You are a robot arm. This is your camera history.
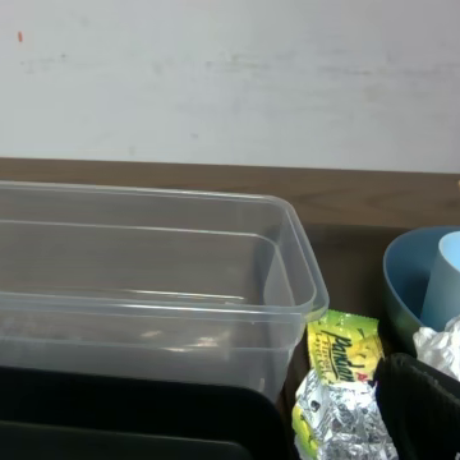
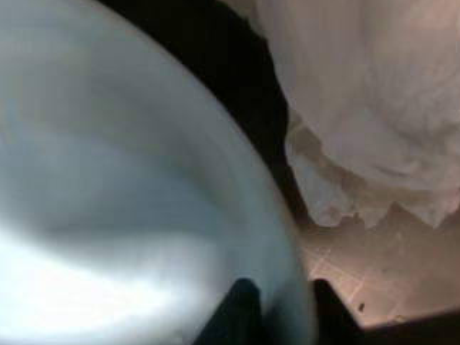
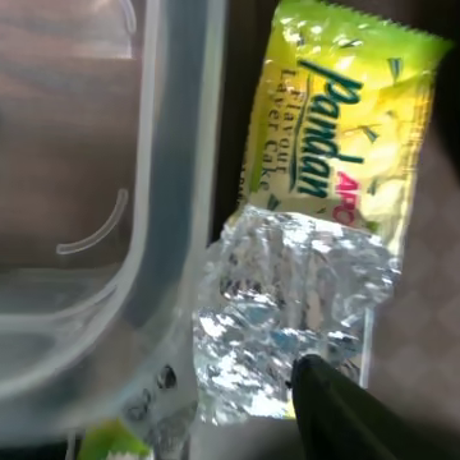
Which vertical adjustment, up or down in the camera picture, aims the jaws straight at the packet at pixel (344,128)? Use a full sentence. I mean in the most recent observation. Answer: From the wrist cam's viewpoint, getting the tool on the packet at pixel (344,128) means going up.
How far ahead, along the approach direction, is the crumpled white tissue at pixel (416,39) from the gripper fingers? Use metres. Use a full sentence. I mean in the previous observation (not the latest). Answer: Counting only the direction the gripper points, the crumpled white tissue at pixel (416,39) is ahead of the jaw tips by 0.012 m.
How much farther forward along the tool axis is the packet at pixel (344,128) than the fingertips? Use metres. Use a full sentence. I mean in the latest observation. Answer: Only counting the approach direction, the packet at pixel (344,128) is forward of the fingertip plane by 0.062 m.
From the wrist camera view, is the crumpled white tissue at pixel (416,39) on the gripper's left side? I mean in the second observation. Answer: No.
